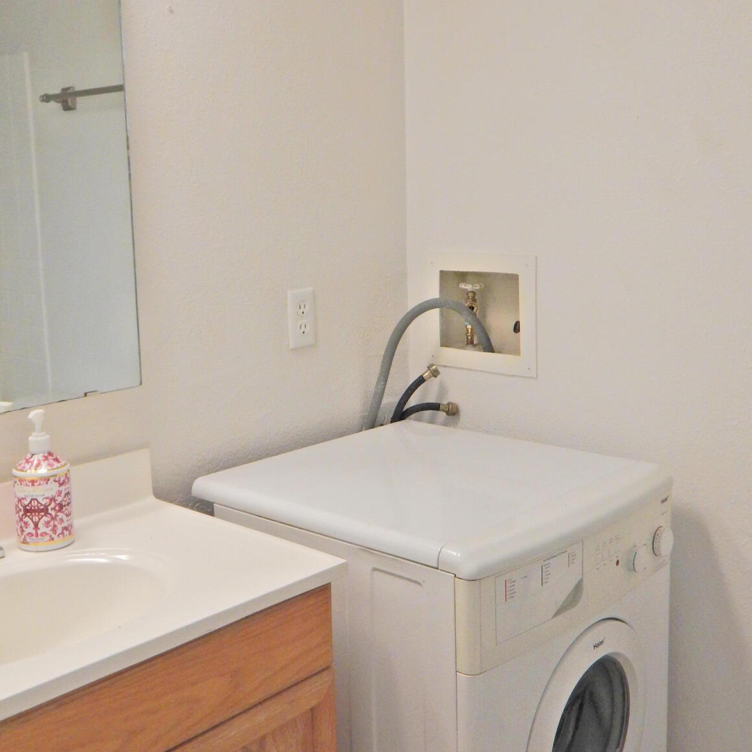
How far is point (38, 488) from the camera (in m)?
1.542
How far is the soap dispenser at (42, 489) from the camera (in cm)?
158.5
